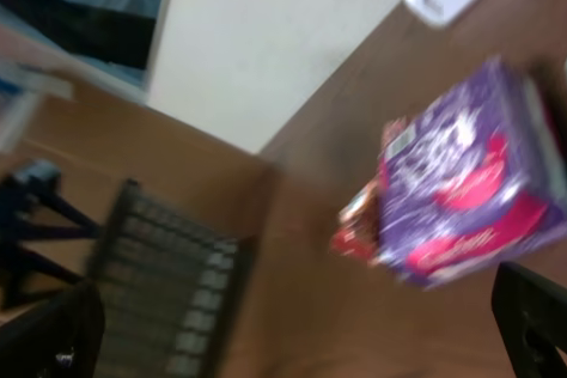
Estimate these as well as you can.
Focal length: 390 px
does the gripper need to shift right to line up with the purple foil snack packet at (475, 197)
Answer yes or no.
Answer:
Yes.
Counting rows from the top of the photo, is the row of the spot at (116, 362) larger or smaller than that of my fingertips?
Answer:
Larger.
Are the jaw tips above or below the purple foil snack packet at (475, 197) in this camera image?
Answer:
Below.
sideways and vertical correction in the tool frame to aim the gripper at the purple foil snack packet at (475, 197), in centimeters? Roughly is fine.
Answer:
right by 11 and down by 4
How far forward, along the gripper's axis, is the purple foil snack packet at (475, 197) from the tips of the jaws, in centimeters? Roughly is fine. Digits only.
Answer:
12
